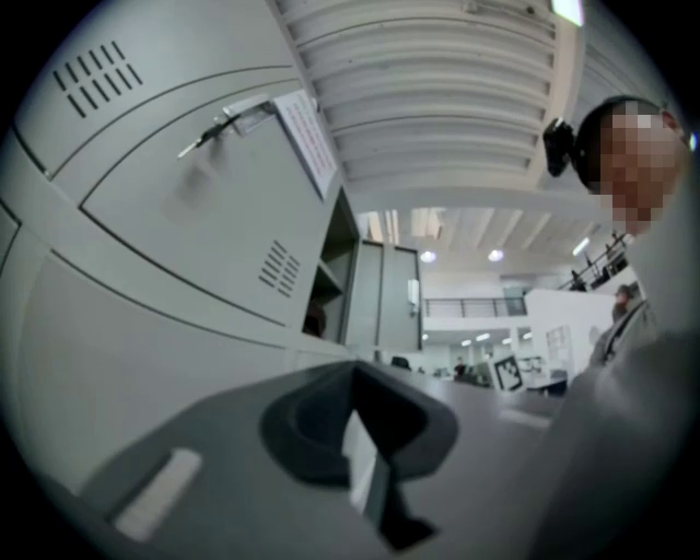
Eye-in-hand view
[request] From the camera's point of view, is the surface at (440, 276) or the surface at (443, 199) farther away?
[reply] The surface at (440, 276)
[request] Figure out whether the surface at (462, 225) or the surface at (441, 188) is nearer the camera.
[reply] The surface at (441, 188)
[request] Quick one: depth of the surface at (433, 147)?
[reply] 108 centimetres
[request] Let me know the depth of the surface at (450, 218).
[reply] 416 centimetres
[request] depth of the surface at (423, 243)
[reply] 537 centimetres
